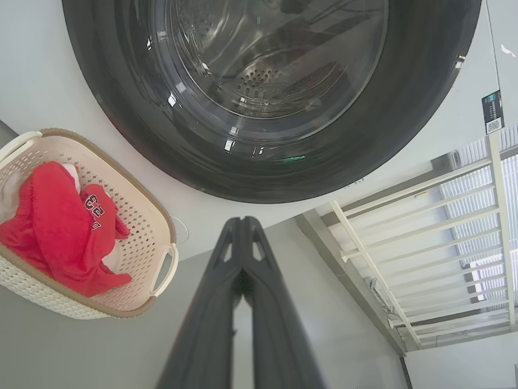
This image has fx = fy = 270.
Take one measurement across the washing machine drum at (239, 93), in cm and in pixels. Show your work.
Physical span ≈ 47.1 cm
Edge pixels: (93, 93), (446, 93)
Span in the image = 446 - 93 = 353 px
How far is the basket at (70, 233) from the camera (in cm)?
42.0
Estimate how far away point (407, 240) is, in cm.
195.7
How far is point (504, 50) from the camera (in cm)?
33.9
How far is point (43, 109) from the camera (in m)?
0.447
